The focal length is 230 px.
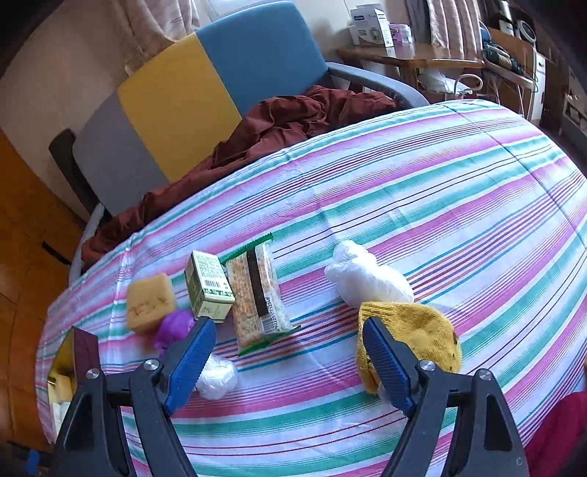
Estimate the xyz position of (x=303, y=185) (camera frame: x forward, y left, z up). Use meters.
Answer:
(0.272, -0.018, 0.087)

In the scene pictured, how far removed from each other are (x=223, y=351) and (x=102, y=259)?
0.435m

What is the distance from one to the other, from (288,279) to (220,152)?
40.9cm

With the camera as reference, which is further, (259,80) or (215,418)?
(259,80)

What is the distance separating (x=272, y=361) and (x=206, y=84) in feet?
2.745

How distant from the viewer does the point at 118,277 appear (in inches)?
12.50

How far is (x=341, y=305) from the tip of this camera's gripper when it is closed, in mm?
67

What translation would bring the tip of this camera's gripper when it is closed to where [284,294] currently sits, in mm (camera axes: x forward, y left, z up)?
(75, 5, 0)

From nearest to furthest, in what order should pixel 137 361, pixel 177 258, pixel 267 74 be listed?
pixel 137 361 → pixel 177 258 → pixel 267 74

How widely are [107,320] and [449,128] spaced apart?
63.9cm

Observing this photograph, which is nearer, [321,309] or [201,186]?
[321,309]

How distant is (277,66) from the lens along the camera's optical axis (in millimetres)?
579

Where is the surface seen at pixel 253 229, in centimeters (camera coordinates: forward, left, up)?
(26.2, 4.2, 3.0)

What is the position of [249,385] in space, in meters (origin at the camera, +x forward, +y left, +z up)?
(0.167, 0.034, -0.111)

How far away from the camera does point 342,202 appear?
0.781ft

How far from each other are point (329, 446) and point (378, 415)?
0.143 feet

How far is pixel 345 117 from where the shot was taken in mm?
432

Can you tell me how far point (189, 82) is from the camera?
0.557 m

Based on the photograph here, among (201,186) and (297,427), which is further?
(201,186)

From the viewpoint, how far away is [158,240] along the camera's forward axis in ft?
1.053

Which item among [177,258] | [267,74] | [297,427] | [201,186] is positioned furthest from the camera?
[267,74]

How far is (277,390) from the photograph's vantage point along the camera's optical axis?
0.158m

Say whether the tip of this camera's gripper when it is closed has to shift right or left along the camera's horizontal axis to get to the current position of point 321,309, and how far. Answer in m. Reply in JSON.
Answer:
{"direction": "right", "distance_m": 0.026}

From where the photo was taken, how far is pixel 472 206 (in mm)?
178

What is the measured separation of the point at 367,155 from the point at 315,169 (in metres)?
0.075

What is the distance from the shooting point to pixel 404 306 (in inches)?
5.00

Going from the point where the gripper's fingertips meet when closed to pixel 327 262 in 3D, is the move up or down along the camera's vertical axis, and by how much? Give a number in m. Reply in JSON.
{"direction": "up", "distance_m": 0.029}
